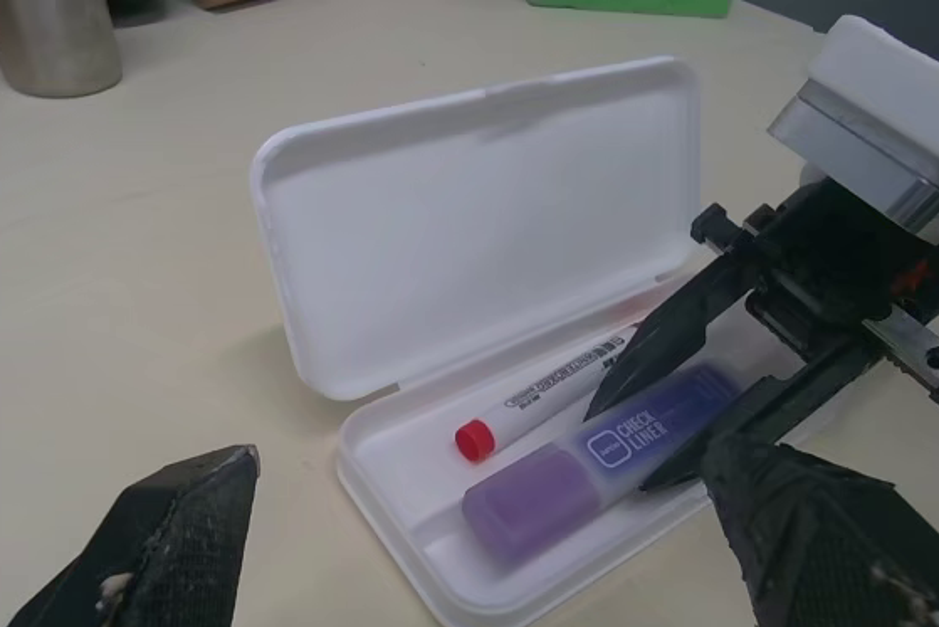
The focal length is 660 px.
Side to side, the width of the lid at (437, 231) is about 9 cm.
